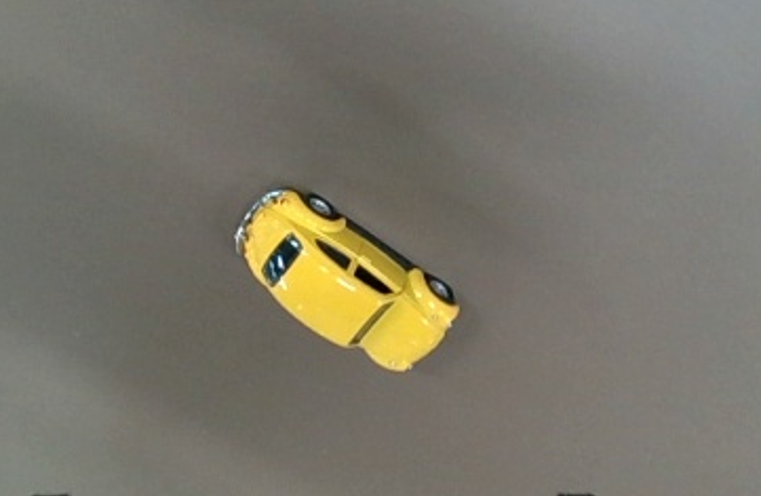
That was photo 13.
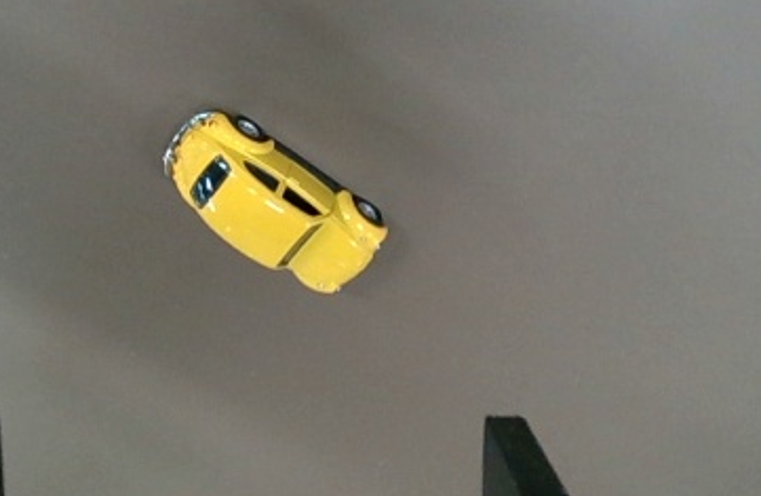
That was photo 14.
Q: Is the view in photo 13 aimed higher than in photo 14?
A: yes
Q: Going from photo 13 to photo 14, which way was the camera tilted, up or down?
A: down
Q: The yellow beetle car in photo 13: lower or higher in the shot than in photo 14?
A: lower
